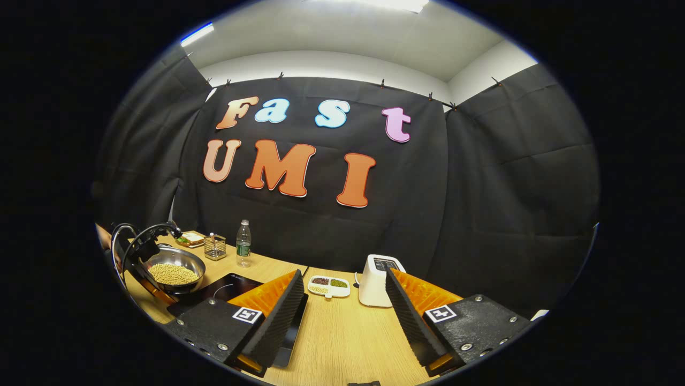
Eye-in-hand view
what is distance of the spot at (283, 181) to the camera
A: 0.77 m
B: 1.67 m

A

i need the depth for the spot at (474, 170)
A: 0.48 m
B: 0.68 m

B

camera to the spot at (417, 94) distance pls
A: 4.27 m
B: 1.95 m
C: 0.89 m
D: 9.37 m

C

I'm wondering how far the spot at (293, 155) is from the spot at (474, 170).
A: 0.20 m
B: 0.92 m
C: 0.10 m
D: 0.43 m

B

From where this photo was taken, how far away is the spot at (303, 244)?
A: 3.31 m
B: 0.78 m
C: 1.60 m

B

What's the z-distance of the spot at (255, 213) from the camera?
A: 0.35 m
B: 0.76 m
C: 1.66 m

B

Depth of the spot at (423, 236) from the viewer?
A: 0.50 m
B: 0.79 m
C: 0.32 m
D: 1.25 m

B

